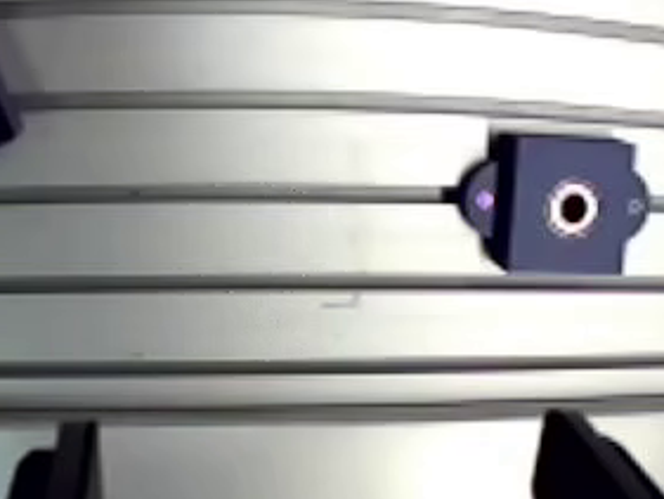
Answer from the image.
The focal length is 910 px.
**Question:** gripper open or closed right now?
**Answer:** The gripper is open, with its two fingers well apart.

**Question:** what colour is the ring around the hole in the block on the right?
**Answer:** The ring around the hole is white.

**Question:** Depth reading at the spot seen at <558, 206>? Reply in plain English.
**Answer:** It's roughly 48.9 cm from the lens.

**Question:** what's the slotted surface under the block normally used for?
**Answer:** It's normally used as a work surface that parts and fixtures can be fastened to via the slots.

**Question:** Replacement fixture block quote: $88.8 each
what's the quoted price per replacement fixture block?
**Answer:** The quoted price is $88.8 each.

